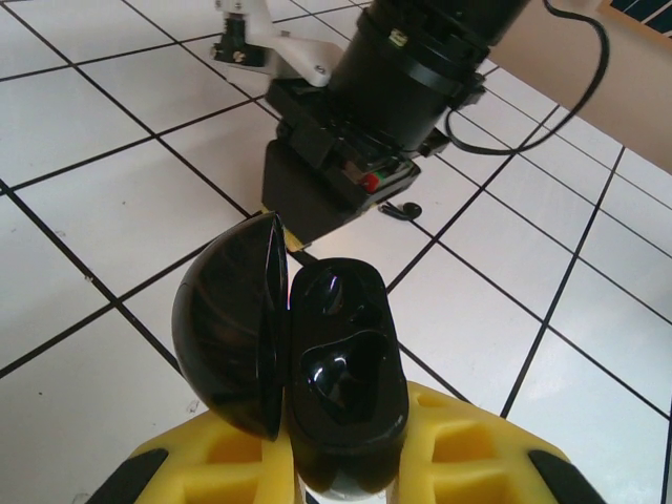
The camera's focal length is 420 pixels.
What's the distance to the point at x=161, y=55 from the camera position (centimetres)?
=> 36.8 centimetres
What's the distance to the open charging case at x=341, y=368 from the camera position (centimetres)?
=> 7.5 centimetres
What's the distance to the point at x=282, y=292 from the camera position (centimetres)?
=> 8.1 centimetres
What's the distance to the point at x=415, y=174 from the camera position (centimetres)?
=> 22.4 centimetres
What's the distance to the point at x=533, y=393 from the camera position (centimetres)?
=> 26.1 centimetres
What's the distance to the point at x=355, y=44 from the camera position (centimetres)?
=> 18.4 centimetres
